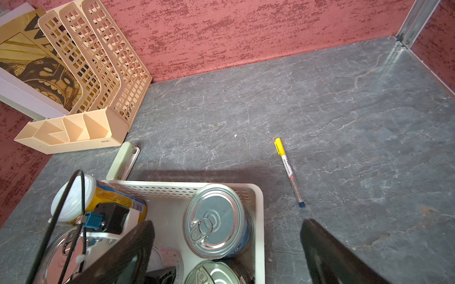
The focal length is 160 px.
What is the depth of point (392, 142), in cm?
31.0
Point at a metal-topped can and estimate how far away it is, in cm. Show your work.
Position in the image: (221, 208)
Edges: (182, 225), (247, 218)
Span in pixels = sqrt((247 - 182)^2 + (225 - 218)^2) = 65 px
Real span ≈ 8.7 cm
Distance = focal length * real span / span in pixels = 160 * 8.7 / 65 = 21.4 cm
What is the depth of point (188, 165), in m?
0.40
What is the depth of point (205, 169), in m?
0.38
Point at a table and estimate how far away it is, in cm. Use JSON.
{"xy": [344, 122], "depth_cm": 35.5}
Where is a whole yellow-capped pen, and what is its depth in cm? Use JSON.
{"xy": [288, 172], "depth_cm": 32.0}
